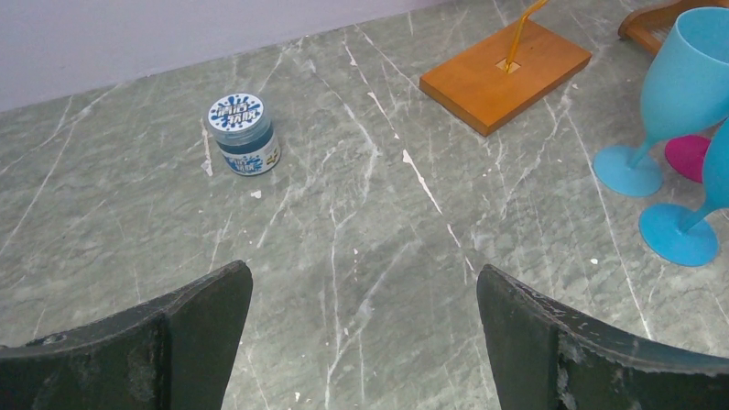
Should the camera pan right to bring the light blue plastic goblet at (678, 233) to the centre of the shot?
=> Yes.
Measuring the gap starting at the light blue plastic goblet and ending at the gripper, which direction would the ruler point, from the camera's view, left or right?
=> Left.
